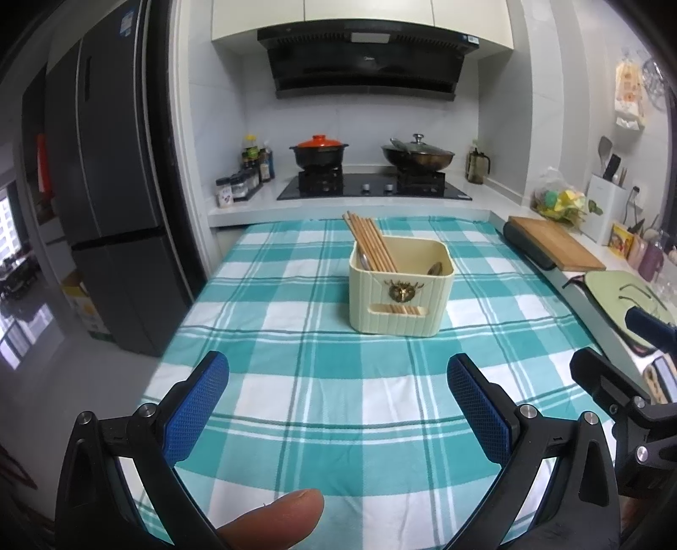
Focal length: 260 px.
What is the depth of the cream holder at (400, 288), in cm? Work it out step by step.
Physical span ≈ 15.2 cm
Edges: (349, 282), (450, 289)
Span in pixels = √((450 − 349)² + (289 − 282)²) = 101 px
Distance from the camera = focal length × physical span / span in pixels = 260 × 15.2 / 101 = 39.1 cm
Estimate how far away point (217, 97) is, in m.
0.784
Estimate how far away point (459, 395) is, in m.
0.093
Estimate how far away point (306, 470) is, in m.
0.242
